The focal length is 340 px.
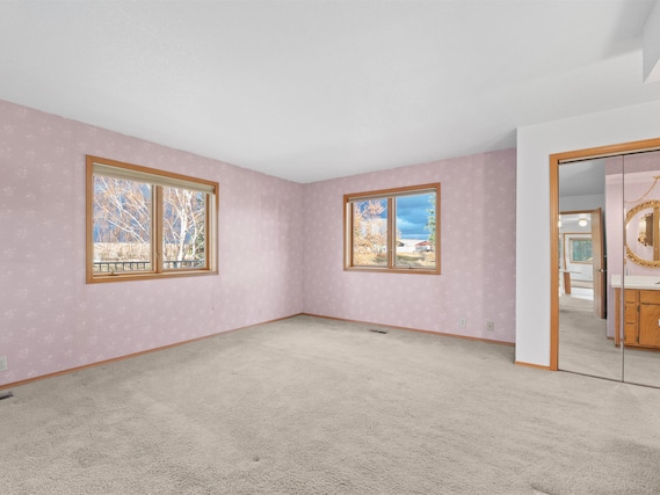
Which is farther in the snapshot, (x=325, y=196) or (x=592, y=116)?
(x=325, y=196)

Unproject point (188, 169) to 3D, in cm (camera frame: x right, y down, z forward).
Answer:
(-187, -103, 437)

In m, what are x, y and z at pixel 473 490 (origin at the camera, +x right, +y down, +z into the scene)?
(0.72, 1.22, 1.72)

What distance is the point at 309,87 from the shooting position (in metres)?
2.72

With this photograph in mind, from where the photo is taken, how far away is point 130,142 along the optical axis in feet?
12.3

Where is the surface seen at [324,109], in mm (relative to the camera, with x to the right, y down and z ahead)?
(-59, -1300, 3162)

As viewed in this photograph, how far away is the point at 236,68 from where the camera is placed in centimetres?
242

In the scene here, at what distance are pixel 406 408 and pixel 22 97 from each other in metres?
4.09

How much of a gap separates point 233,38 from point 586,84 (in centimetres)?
273

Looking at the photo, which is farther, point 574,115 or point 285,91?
point 574,115

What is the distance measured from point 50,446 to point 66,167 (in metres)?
2.52

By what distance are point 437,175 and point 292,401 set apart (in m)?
3.74

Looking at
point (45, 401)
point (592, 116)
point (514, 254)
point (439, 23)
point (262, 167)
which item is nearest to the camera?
point (439, 23)

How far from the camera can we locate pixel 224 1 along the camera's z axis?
1.78 m

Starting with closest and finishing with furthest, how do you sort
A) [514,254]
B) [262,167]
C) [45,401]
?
[45,401] < [514,254] < [262,167]

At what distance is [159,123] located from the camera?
3.39 metres

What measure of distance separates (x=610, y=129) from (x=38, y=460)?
509 cm

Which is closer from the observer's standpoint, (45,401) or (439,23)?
(439,23)

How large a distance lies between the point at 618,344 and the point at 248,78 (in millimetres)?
4087

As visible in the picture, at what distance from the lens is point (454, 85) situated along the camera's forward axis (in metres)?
2.73

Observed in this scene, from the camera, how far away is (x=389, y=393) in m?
2.85

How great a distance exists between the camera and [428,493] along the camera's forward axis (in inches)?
66.7

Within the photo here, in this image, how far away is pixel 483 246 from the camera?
4.62 meters
